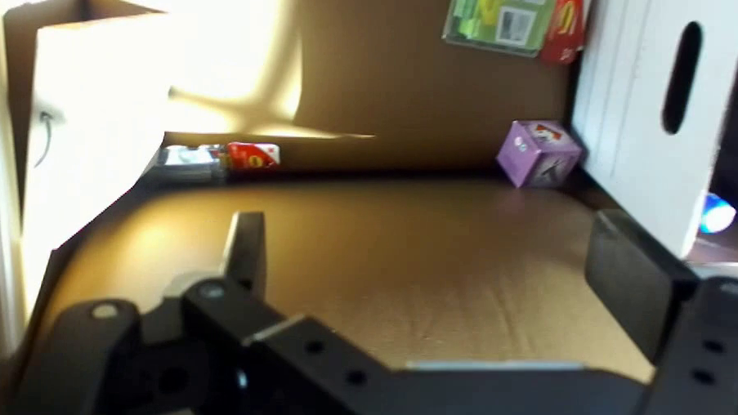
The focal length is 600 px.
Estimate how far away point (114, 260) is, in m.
0.553
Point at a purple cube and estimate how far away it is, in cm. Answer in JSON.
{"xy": [538, 155], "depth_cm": 70.3}
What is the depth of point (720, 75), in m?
0.492
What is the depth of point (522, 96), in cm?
72.5
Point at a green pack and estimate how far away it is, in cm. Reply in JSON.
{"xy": [501, 4], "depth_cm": 66.1}
